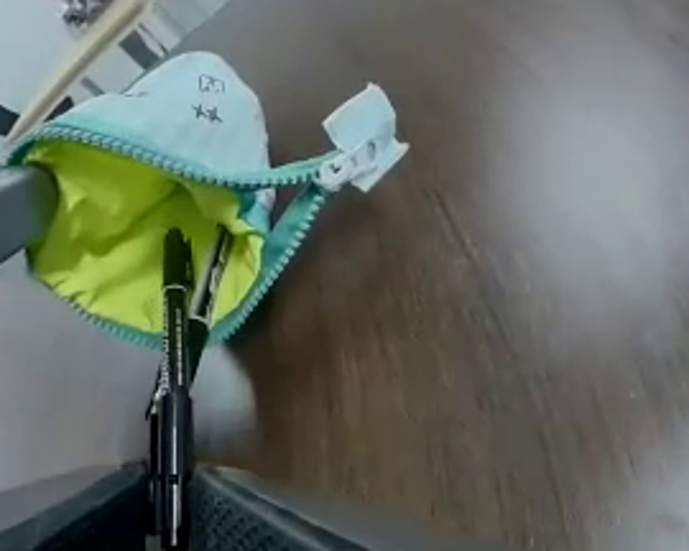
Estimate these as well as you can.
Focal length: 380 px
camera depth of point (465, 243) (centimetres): 17
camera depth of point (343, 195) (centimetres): 21
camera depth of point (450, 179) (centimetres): 18
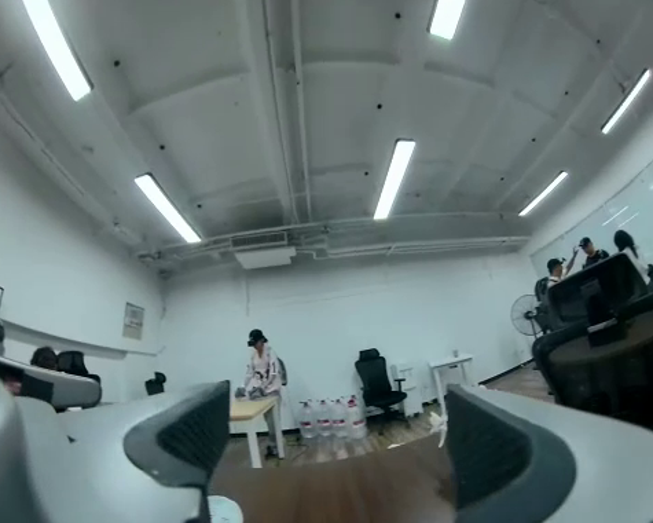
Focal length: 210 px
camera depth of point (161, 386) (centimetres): 244
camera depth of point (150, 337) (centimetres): 300
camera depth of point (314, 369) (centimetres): 310
